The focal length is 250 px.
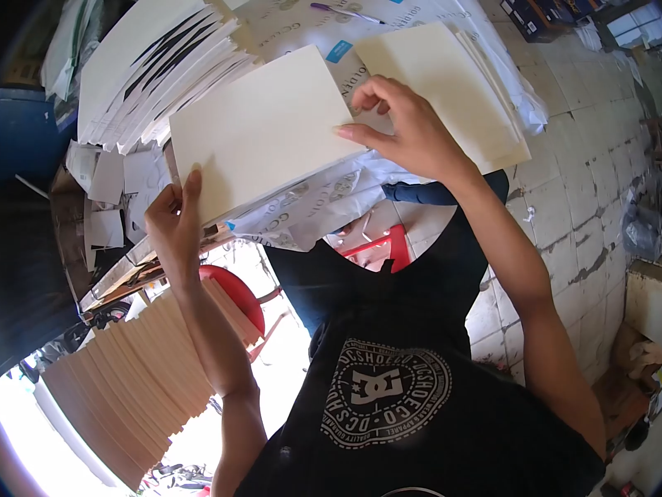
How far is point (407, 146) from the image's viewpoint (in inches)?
8.33

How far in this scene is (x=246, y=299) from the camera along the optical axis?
2.099 ft

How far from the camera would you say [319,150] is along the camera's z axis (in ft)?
0.83

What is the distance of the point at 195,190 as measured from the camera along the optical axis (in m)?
0.25

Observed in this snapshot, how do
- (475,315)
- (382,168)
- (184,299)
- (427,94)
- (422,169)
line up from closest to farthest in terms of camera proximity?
(422,169) < (184,299) < (427,94) < (382,168) < (475,315)

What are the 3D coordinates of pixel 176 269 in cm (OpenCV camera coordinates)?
(-16.8, 2.3, 23.8)

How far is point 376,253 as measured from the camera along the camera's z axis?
1038 mm

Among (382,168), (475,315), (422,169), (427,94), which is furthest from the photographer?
(475,315)

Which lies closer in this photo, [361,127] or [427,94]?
[361,127]

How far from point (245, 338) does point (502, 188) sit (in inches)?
28.27

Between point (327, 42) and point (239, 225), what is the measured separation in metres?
0.35

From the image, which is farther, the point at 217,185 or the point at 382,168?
the point at 382,168

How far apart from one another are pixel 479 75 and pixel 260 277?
1.08 m

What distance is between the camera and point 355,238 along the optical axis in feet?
3.38

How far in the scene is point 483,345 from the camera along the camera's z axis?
42.61 inches

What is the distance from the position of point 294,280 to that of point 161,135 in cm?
38.3

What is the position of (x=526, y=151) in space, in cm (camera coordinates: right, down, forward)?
(30.6, -15.6, 29.1)

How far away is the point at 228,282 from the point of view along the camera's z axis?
0.63 metres

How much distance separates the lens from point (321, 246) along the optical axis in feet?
1.83

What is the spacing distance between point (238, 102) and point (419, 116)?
0.20 m

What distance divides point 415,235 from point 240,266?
2.608 feet

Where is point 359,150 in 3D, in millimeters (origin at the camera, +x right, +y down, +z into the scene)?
(28, -100, 246)

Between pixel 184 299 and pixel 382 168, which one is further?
pixel 382 168
